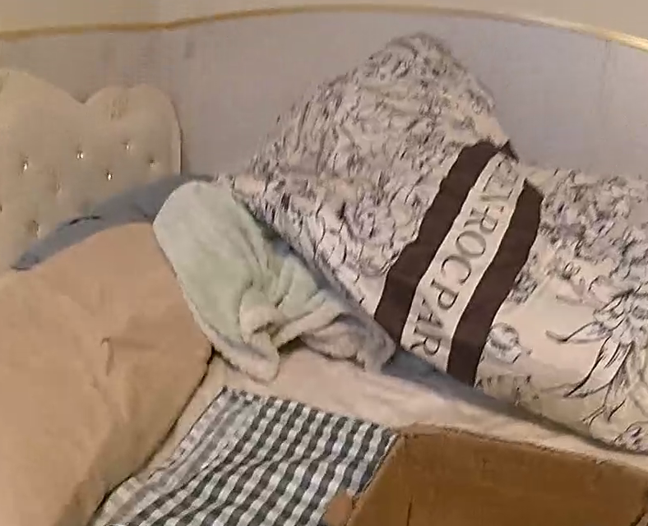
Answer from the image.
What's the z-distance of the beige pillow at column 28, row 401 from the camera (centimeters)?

42.3

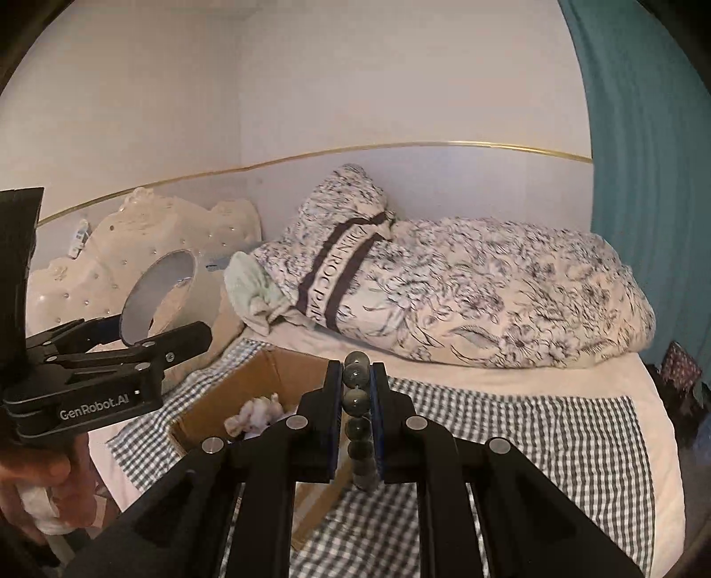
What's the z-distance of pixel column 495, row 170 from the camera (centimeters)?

102.7

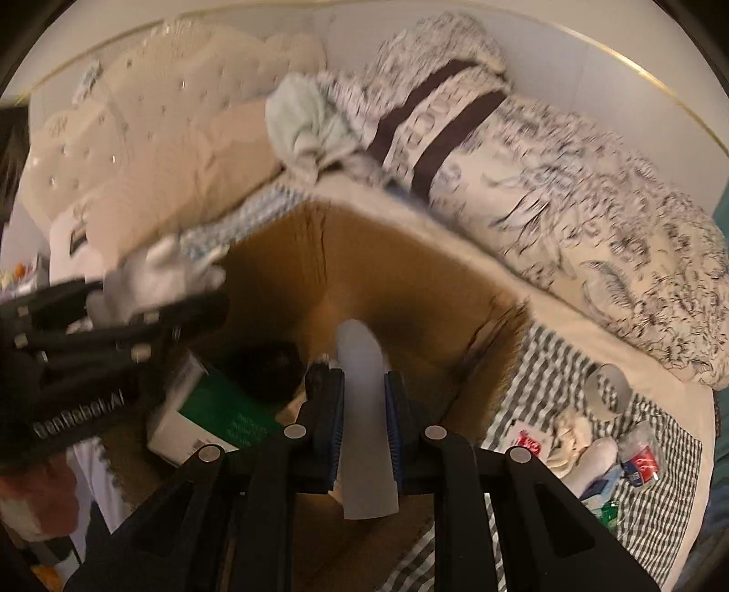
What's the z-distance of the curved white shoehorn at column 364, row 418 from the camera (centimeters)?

11.1

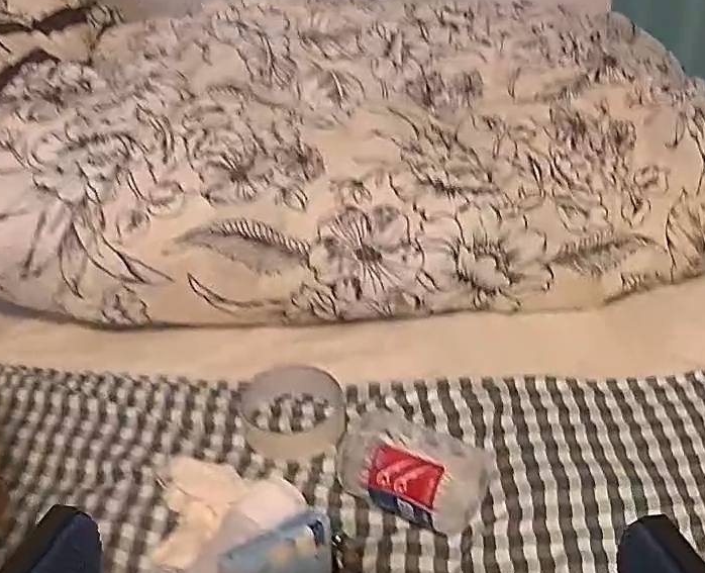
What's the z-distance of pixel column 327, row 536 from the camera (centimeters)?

34.9

